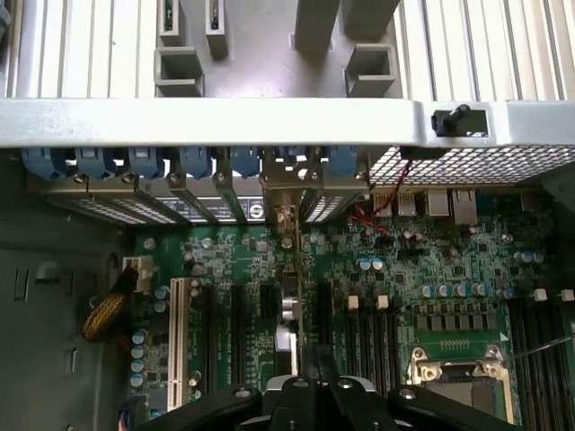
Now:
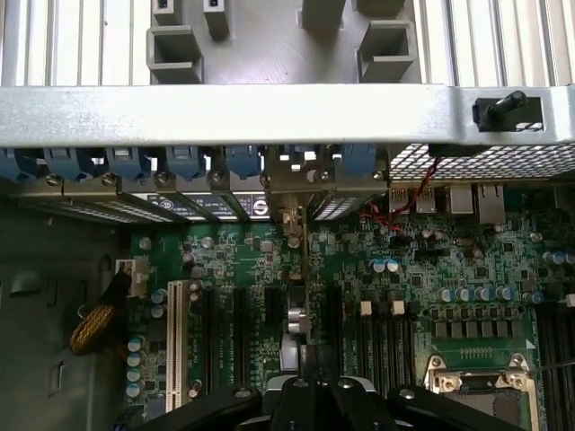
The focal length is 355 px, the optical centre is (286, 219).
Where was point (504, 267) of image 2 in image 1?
[479, 265]
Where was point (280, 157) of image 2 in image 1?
[276, 159]
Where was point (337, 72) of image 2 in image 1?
[326, 88]
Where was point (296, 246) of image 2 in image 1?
[289, 246]
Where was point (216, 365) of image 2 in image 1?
[215, 357]
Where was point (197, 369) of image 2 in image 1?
[196, 361]
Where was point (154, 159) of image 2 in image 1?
[168, 161]
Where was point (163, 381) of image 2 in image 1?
[165, 372]
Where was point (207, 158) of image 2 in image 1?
[214, 160]
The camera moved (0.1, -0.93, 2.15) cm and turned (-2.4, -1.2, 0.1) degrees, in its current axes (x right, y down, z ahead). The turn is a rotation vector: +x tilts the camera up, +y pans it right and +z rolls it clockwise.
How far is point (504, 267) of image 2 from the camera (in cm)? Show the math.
Same point in image 1: (479, 265)
Lens distortion: small
Corrected for the turn = (479, 265) rotated by (2.4, 1.2, -0.1) degrees = (488, 250)
Disparity in y = 250 − 267 = -17 px
Pixels from centre = 250 − 219 = 31 px
Depth = (focal length × move down − pixels from centre × move ahead) / disparity = (355 × (-0.93) − 31 × 2.15) / (-17) = (-330.15 − 66.65) / (-17) = -396.8 / (-17) = 23.3 cm
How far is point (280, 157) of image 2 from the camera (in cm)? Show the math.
Same point in image 1: (276, 159)
Lens distortion: small
Corrected for the turn = (276, 159) rotated by (2.4, 1.2, -0.1) degrees = (283, 144)
Disparity in y = 144 − 157 = -13 px
Pixels from centre = 144 − 219 = -75 px
Depth = (focal length × move down − pixels from centre × move ahead) / disparity = (355 × (-0.93) − (-75) × 2.15) / (-13) = (-330.15 − (-161.25)) / (-13) = -168.9 / (-13) = 13.0 cm
